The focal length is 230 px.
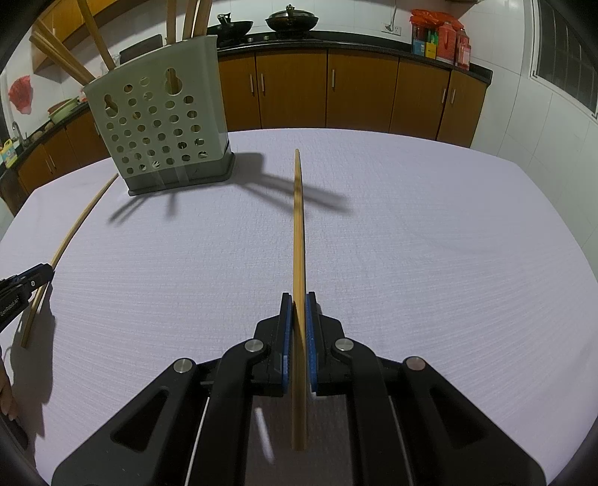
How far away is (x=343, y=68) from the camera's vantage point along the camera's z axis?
3.197 ft

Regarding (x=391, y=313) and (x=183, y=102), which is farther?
(x=183, y=102)

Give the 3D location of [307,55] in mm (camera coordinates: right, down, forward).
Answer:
(45, -984, 914)

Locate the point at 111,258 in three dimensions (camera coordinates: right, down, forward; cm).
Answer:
(-16.8, 1.4, 15.7)

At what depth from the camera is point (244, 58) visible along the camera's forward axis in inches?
35.41

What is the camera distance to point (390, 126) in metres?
1.252

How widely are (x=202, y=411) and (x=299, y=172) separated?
21.3 cm

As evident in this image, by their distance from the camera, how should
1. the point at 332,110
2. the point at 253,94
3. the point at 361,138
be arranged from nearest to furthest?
the point at 361,138, the point at 253,94, the point at 332,110

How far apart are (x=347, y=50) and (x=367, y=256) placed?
128.3 cm

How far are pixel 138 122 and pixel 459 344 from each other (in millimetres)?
311

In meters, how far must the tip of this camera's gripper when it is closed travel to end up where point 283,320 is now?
0.037

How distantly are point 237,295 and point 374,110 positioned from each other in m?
1.412

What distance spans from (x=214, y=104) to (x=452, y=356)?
0.863 feet

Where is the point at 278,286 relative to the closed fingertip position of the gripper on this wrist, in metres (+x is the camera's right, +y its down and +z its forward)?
(-0.014, -0.009, 0.014)

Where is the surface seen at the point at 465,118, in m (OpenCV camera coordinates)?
(1.174, -0.882, 1.132)

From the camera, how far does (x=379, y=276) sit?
0.483 ft

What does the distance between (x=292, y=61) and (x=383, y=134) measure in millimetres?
1032

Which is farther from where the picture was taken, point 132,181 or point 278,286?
point 132,181

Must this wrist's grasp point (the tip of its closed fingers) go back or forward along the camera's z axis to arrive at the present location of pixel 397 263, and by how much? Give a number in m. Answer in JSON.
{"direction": "forward", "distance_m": 0.024}

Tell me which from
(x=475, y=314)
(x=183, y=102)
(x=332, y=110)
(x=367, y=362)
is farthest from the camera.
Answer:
(x=332, y=110)

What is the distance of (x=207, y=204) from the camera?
19.6 centimetres

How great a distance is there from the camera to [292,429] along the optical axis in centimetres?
8.7

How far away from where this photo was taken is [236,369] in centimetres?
6.4

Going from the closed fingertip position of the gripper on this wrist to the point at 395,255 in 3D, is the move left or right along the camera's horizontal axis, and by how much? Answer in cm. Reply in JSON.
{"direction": "right", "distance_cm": 6.9}

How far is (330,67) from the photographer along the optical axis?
0.971m

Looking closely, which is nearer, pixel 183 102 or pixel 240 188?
pixel 183 102

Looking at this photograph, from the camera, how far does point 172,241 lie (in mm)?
168
